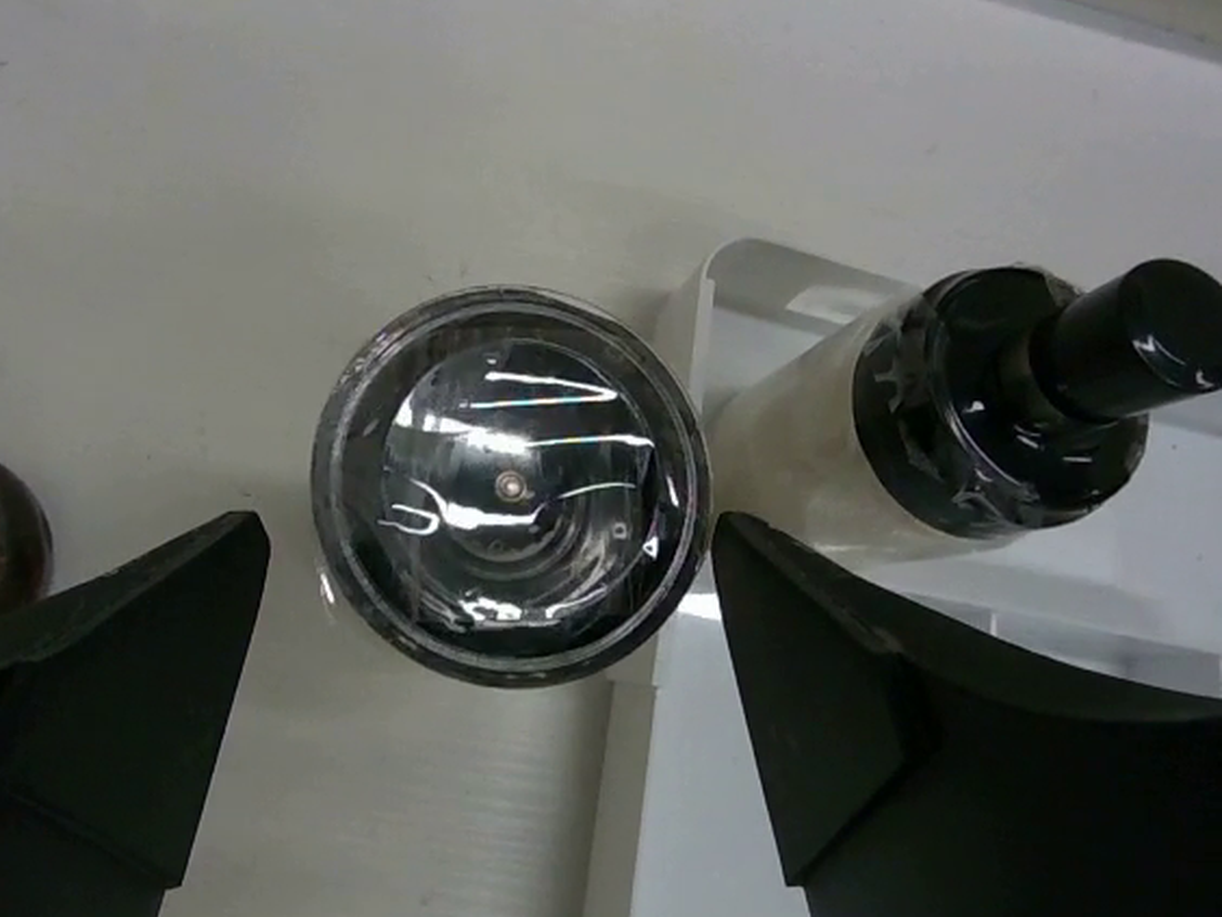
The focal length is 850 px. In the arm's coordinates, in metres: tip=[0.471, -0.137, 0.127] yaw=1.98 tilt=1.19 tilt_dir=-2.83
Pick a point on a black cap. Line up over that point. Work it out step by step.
Black cap: at (1132, 350)
Going straight down, the gripper lands at: (485, 533)
Offset right in the picture ≈ 0.105 m
Offset up in the picture ≈ 0.028 m
Picture right, in the arm's axes = (cos(yaw), sin(yaw)) = (cos(1.98), sin(1.98)) = (-0.398, 0.917)
Picture up, in the arm's axes = (-sin(yaw), cos(yaw)) = (-0.917, -0.398)
Move = offset right × picture right + offset up × picture up = 0.105 × (-0.398, 0.917) + 0.028 × (-0.917, -0.398) = (-0.067, 0.085) m
Target = tip + move = (0.471, -0.137) + (-0.067, 0.085) = (0.404, -0.052) m
Distance to move = √((-0.067)² + 0.085²) = 0.108 m
Lined up before the move (within 0.02 m)? 0.108 ≥ 0.02, so no
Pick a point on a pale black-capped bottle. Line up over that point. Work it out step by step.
Pale black-capped bottle: at (969, 417)
Going straight down, the gripper lands at: (485, 533)
Offset right in the picture ≈ 0.097 m
Offset up in the picture ≈ 0.025 m
Picture right, in the arm's axes = (cos(yaw), sin(yaw)) = (cos(1.98), sin(1.98)) = (-0.398, 0.917)
Picture up, in the arm's axes = (-sin(yaw), cos(yaw)) = (-0.917, -0.398)
Move = offset right × picture right + offset up × picture up = 0.097 × (-0.398, 0.917) + 0.025 × (-0.917, -0.398) = (-0.062, 0.079) m
Target = tip + move = (0.471, -0.137) + (-0.062, 0.079) = (0.409, -0.058) m
Distance to move = √((-0.062)² + 0.079²) = 0.100 m
Lined up before the move (within 0.02 m)? 0.100 ≥ 0.02, so no
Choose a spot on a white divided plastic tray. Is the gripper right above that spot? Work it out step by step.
White divided plastic tray: at (1114, 590)
Going straight down, the gripper lands at: (485, 533)
Offset right in the picture ≈ 0.245 m
Offset up in the picture ≈ 0.005 m (as if seen from straight overhead; perspective puts the point's pixel below the landing spot)
Picture right, in the arm's axes = (cos(yaw), sin(yaw)) = (cos(1.98), sin(1.98)) = (-0.398, 0.917)
Picture up, in the arm's axes = (-sin(yaw), cos(yaw)) = (-0.917, -0.398)
Move = offset right × picture right + offset up × picture up = 0.245 × (-0.398, 0.917) + 0.005 × (-0.917, -0.398) = (-0.102, 0.223) m
Target = tip + move = (0.471, -0.137) + (-0.102, 0.223) = (0.369, 0.086) m
Distance to move = √((-0.102)² + 0.223²) = 0.245 m
Lined up (within 0.02 m)? 0.245 ≥ 0.02, so no
